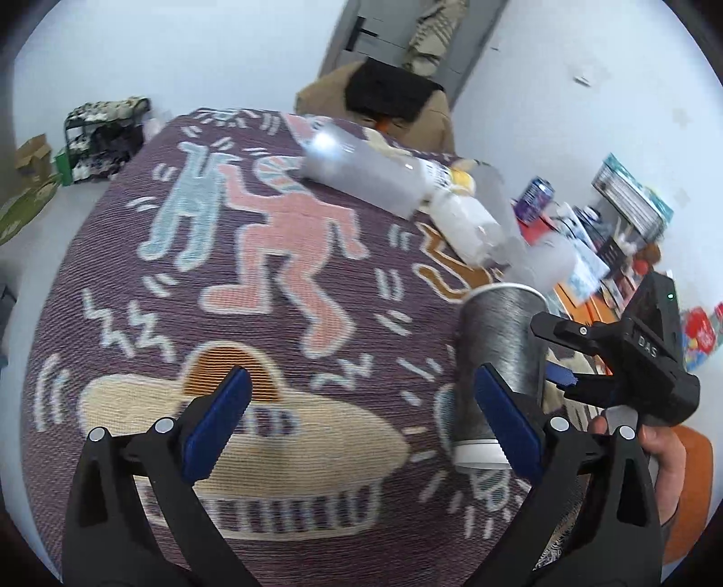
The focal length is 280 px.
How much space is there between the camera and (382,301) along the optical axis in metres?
0.26

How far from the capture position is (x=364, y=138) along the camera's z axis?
0.46 m

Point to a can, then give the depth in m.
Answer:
(535, 196), 0.512 m

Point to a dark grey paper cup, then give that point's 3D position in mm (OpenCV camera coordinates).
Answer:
(499, 356), at (99, 48, 179)

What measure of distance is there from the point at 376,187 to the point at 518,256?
0.21 meters

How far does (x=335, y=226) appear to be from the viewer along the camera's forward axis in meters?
0.30

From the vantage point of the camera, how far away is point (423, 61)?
1.14 meters

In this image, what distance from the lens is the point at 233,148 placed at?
34.6 cm

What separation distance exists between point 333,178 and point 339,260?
0.13 meters

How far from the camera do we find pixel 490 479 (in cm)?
17.4

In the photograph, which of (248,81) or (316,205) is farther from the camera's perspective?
(248,81)

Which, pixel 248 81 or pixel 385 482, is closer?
pixel 385 482

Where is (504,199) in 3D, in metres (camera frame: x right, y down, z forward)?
(0.244, -0.153, 0.412)

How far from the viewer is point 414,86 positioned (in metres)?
0.77

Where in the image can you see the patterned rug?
[280, 270]

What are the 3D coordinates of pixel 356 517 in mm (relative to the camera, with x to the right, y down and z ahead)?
(-3, 146, 134)

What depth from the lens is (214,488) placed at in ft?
0.38

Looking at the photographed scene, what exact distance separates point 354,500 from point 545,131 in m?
1.43

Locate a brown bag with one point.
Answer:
[428, 129]

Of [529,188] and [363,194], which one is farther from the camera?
[529,188]

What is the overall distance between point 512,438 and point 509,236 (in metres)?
0.34
